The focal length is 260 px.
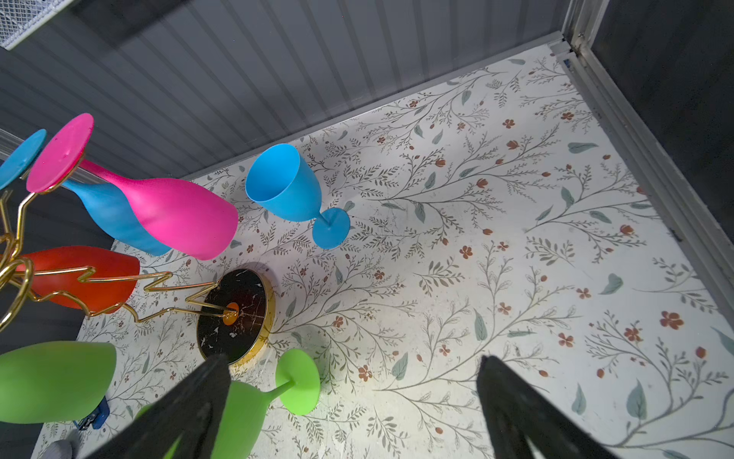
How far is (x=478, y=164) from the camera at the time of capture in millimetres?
402

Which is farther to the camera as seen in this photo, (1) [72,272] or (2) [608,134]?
(2) [608,134]

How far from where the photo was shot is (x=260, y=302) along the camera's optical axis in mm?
433

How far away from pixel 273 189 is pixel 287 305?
0.187 m

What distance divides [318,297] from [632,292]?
15.26 inches

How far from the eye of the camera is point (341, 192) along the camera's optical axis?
0.485m

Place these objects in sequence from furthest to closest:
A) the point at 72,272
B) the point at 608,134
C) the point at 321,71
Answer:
the point at 321,71 > the point at 608,134 > the point at 72,272

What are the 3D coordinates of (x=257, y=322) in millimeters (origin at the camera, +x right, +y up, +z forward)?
(-157, -151, 420)

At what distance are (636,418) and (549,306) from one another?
0.106 metres

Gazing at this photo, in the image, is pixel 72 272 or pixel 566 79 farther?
pixel 566 79

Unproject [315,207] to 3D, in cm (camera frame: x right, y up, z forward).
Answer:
(-5.4, 2.2, 35.9)

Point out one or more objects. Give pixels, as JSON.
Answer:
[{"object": "wine glass rack", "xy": [229, 314]}]

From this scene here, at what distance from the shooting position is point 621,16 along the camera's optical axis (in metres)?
0.378

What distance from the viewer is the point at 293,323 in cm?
41.7

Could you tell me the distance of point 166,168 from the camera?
0.735 meters

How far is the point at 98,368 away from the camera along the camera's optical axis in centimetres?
31.4

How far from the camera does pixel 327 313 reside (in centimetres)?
40.2

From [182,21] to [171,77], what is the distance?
0.395 feet
